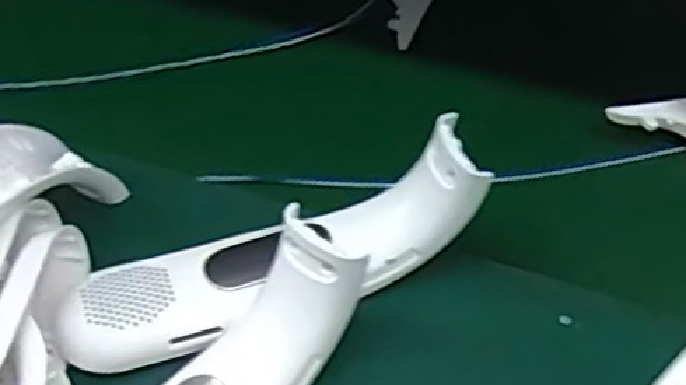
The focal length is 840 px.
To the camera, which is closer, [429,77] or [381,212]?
[381,212]

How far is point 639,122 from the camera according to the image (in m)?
0.45

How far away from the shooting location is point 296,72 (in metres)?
0.54

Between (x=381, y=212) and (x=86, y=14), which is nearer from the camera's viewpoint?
(x=381, y=212)

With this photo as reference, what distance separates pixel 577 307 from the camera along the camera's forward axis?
0.38 metres

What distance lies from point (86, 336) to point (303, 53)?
0.24 metres

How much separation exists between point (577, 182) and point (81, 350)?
268mm

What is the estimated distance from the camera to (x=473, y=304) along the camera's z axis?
390mm

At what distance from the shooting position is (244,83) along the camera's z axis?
546 millimetres

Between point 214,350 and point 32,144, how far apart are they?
147 mm

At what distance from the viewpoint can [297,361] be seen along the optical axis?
13.76 inches

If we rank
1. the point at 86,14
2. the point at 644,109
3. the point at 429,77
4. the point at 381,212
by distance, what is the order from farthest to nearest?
the point at 86,14
the point at 429,77
the point at 644,109
the point at 381,212

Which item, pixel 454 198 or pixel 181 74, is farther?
pixel 181 74

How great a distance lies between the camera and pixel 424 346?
38.3cm

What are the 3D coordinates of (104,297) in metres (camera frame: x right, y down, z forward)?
(-0.106, 0.048, 0.383)

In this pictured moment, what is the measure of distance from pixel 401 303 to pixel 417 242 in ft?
0.11

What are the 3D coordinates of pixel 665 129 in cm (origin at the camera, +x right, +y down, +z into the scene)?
(17.7, -3.4, 45.1)

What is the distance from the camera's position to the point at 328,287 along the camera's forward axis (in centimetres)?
34.4

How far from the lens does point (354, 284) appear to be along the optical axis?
1.125 ft

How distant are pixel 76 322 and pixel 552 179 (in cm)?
25.3

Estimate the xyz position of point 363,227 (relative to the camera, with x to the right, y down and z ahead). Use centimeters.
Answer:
(1.0, 1.7, 40.1)

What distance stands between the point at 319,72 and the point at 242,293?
0.663ft

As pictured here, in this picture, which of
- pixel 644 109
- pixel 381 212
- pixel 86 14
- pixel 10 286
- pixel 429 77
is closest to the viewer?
pixel 10 286
